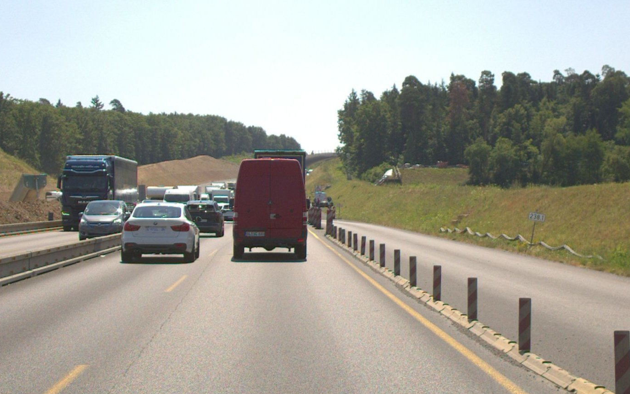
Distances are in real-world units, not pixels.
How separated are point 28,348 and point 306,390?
4.50 m

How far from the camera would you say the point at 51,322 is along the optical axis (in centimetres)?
1972

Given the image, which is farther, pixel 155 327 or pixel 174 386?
pixel 155 327

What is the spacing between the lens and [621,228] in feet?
181

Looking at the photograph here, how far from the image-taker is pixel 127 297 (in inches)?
978

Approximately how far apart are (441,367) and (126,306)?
29.2ft

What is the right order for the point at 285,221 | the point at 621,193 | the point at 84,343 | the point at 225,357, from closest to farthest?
1. the point at 225,357
2. the point at 84,343
3. the point at 285,221
4. the point at 621,193

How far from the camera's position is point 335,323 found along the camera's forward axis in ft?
64.6

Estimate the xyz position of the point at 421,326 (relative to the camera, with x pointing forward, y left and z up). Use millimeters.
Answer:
(19406, -1323, -1590)

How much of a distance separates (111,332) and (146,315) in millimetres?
2343

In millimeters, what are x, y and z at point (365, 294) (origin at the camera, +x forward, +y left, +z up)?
(25984, -847, -1600)

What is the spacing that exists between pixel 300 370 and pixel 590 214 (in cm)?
5113

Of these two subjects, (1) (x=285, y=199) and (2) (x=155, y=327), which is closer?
(2) (x=155, y=327)

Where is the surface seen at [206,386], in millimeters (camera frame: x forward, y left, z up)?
(12895, 891, -1552)

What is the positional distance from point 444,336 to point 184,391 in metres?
5.87

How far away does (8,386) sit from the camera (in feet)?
41.7

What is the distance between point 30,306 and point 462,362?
29.2 feet

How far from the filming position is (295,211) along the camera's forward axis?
131 feet

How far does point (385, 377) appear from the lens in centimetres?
1353

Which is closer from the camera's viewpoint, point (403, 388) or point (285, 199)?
point (403, 388)

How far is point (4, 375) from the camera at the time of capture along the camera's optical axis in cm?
1362

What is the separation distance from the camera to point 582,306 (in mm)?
23619

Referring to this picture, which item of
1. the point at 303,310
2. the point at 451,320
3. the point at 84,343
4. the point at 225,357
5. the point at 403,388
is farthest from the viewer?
the point at 303,310
